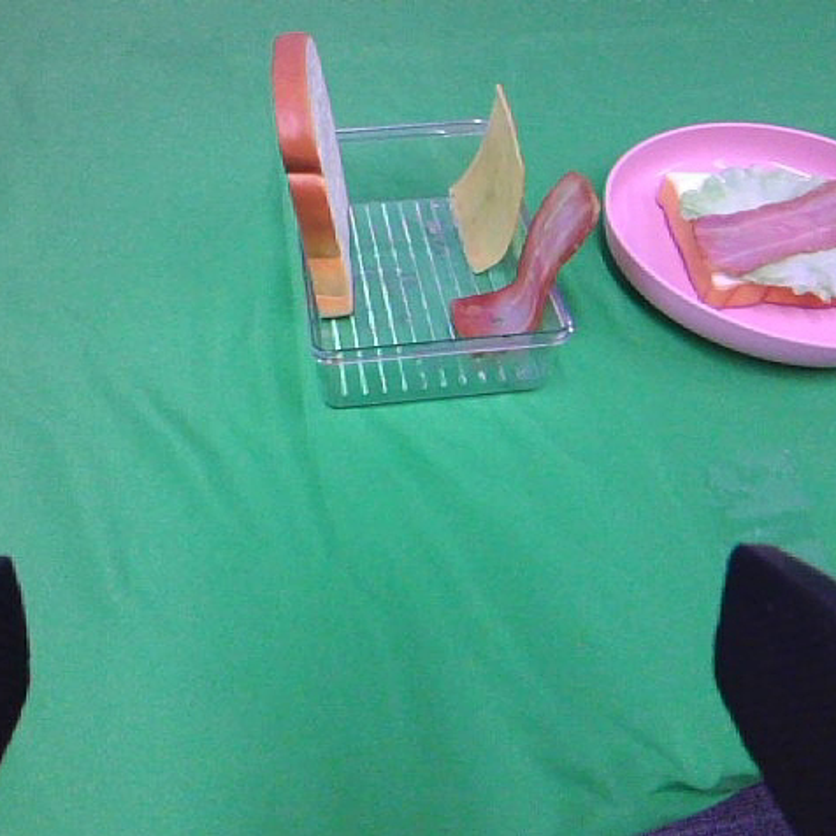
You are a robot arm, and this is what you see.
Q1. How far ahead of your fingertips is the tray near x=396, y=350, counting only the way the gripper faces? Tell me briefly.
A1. 0.311 m along the approach axis.

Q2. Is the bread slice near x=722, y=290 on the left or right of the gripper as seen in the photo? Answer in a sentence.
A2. That's right.

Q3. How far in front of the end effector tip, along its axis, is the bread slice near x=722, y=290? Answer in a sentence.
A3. I'd say 0.377 m.

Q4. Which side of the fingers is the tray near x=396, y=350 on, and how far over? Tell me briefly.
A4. Roughly 0.017 m right.

